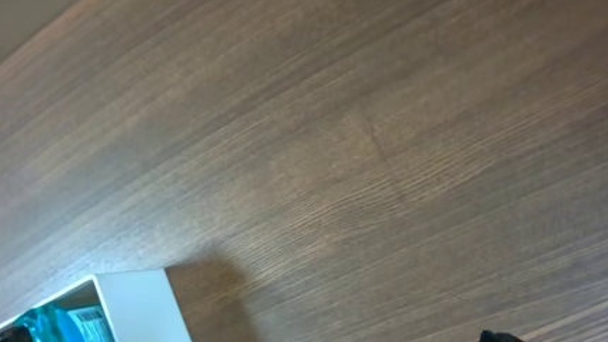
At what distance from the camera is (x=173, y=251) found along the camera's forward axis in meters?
0.43

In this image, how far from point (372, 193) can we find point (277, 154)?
92 millimetres

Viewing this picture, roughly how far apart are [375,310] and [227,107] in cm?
22.8

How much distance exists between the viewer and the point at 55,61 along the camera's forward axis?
1.654 feet

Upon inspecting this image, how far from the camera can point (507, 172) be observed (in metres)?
0.37

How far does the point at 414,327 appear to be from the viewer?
14.42 inches

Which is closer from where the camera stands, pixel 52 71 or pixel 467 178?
pixel 467 178

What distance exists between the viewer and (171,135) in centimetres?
44.9

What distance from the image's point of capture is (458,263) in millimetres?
366

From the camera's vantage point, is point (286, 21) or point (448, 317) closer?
point (448, 317)

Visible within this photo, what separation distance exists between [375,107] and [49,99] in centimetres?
36.3

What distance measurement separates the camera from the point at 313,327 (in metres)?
0.39

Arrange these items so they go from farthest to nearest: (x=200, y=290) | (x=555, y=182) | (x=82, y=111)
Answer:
1. (x=82, y=111)
2. (x=200, y=290)
3. (x=555, y=182)

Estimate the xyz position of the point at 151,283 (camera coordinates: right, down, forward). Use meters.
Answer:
(-0.139, 0.103, 0.404)

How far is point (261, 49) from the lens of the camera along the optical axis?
43.8 cm

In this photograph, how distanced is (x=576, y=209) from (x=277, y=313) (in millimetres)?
247

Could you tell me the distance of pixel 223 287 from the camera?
412mm

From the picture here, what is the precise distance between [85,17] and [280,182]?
30.5 cm

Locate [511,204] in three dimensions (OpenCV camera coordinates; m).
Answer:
(0.158, 0.026, 0.363)

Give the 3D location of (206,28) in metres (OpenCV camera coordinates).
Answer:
(-0.099, -0.143, 0.458)

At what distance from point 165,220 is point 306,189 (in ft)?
0.47

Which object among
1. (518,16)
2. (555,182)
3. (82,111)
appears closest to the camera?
(555,182)

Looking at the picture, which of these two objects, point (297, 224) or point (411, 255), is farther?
point (297, 224)
